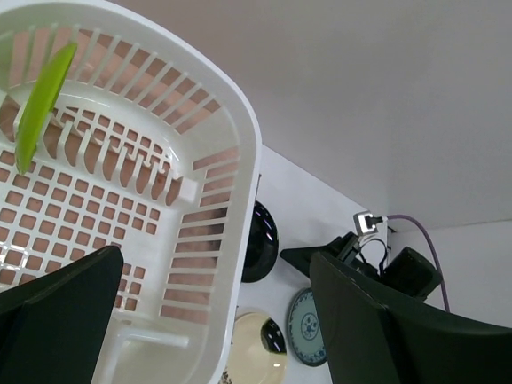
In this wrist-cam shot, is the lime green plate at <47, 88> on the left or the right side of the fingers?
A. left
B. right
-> A
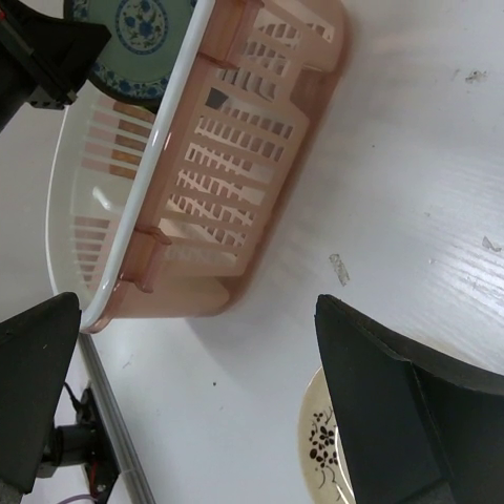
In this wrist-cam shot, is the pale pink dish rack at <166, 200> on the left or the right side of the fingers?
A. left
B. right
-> A
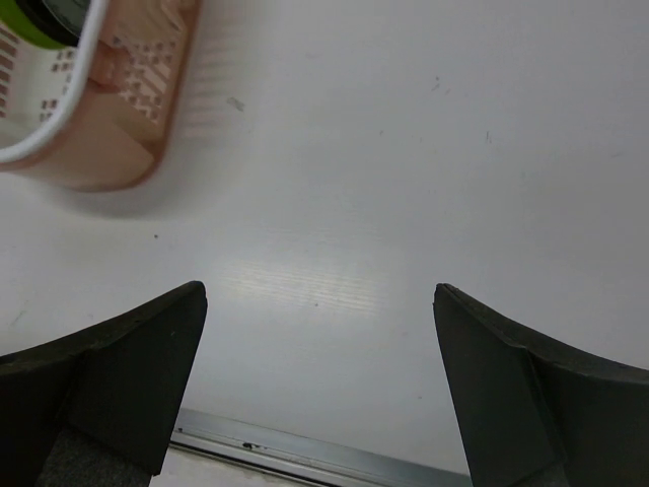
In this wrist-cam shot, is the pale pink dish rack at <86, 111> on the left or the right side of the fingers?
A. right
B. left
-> B
